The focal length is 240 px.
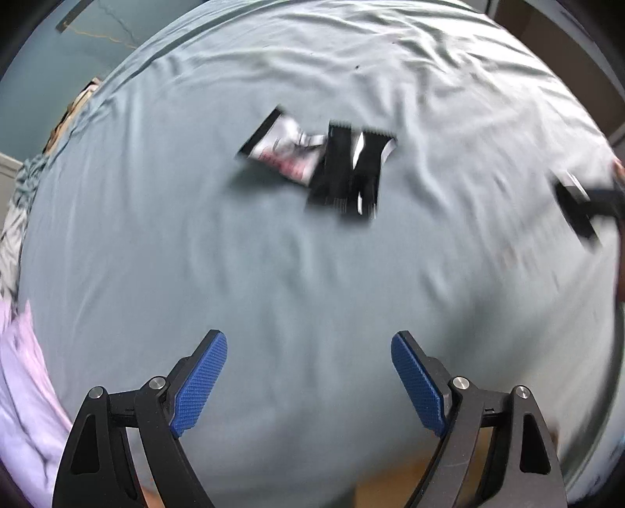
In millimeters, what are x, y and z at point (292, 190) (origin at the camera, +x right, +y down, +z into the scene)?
(-14, -64, 195)

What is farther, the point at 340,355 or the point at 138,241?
the point at 138,241

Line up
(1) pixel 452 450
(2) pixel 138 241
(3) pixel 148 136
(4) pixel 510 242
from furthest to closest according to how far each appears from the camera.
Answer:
(3) pixel 148 136
(2) pixel 138 241
(4) pixel 510 242
(1) pixel 452 450

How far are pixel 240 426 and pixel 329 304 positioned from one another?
0.141 metres

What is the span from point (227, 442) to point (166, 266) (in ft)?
0.603

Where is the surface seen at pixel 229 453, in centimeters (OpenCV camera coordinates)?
(-8.0, 18.6, 17.7)

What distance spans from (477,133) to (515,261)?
0.434ft

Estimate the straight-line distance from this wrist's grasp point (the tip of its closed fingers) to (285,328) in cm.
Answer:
5.7

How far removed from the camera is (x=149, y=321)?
20.6 centimetres

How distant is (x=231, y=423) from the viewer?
18.0 cm

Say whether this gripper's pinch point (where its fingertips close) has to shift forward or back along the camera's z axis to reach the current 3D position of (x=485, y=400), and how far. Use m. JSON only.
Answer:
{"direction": "back", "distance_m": 0.072}

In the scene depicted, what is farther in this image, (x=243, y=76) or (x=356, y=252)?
(x=243, y=76)

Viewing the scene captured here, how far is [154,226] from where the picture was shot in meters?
0.217

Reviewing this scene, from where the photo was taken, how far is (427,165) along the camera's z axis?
0.179 meters

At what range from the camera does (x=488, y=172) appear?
0.550 ft

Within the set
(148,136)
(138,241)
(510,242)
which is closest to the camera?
(510,242)

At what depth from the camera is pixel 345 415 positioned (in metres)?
0.168

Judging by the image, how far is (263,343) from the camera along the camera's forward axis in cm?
18.4

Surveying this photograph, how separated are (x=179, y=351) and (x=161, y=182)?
18.3 centimetres

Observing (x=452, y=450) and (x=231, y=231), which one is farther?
(x=231, y=231)

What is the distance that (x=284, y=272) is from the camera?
7.40 inches

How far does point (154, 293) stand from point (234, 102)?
0.227 metres

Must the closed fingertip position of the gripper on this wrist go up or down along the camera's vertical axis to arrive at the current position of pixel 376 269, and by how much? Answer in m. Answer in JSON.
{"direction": "up", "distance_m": 0.032}

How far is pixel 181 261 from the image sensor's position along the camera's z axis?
0.205 meters

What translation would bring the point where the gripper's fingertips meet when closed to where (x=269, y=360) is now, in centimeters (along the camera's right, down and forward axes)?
(-3.2, 4.1, 5.2)

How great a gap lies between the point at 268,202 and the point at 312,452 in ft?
0.734

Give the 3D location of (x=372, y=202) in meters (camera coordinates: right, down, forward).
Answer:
(0.047, -0.048, 0.173)
